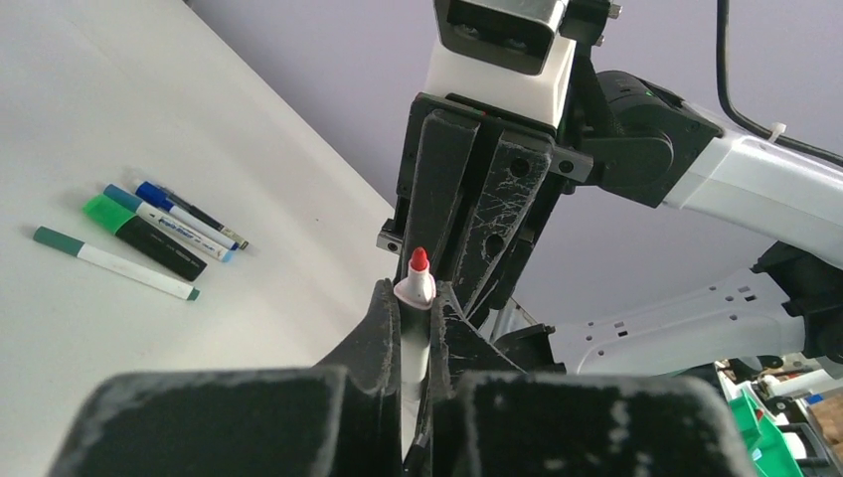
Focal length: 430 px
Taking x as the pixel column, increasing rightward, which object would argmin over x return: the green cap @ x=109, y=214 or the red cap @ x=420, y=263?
the green cap
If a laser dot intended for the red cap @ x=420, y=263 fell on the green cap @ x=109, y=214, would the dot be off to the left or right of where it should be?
left
